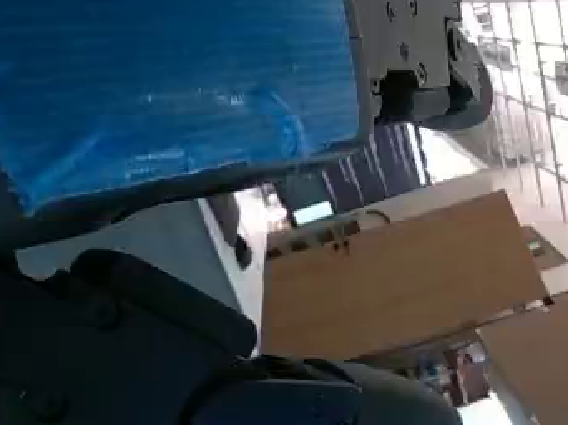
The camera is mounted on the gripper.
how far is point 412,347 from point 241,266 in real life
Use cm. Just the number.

246.3

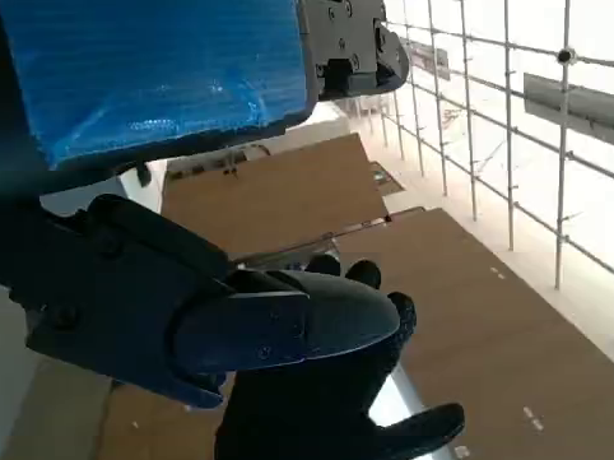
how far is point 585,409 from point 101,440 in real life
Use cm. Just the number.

220.0

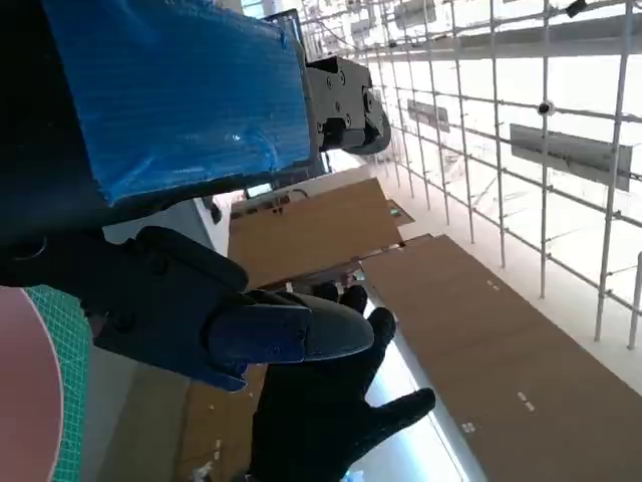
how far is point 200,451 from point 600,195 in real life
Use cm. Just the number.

308.1

